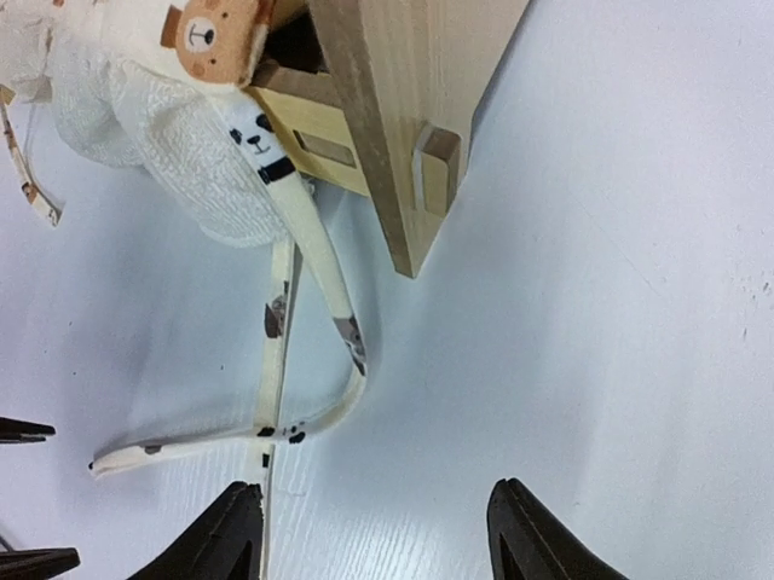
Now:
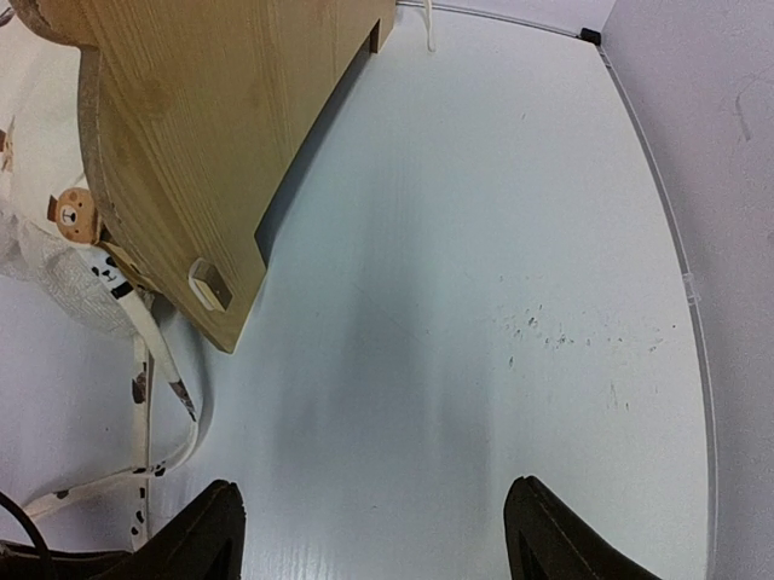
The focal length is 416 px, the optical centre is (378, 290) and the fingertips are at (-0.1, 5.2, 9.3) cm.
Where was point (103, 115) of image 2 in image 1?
out of view
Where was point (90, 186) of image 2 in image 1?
out of view
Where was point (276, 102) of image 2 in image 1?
out of view
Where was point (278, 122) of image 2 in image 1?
out of view
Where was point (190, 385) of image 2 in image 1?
[361, 324]
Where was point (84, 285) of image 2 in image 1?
[212, 160]
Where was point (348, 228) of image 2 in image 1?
[569, 133]
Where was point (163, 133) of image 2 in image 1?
out of view
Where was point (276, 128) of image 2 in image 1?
out of view
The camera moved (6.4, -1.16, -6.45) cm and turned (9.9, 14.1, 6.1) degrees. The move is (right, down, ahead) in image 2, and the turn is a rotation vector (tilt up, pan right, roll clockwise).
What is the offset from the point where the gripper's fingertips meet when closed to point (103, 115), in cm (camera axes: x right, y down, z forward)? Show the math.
In image 1: out of view, so can't triangulate
Depth ≈ 9.7 cm
Right of the camera ≈ -8.2 cm
Down from the camera ≈ -5.2 cm
From the fingertips = (right, down, depth) - fingertips = (-8.2, -5.2, 9.7) - (-0.1, 5.2, 9.3) = (-8.1, -10.4, 0.4) cm
Between the fingers? no
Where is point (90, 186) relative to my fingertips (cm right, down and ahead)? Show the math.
In image 1: out of view, so can't triangulate
Depth ≈ 10.8 cm
Right of the camera ≈ -9.2 cm
Down from the camera ≈ -3.3 cm
From the fingertips = (right, down, depth) - fingertips = (-9.2, -3.3, 10.8) - (-0.1, 5.2, 9.3) = (-9.1, -8.5, 1.5) cm
Between the fingers? no
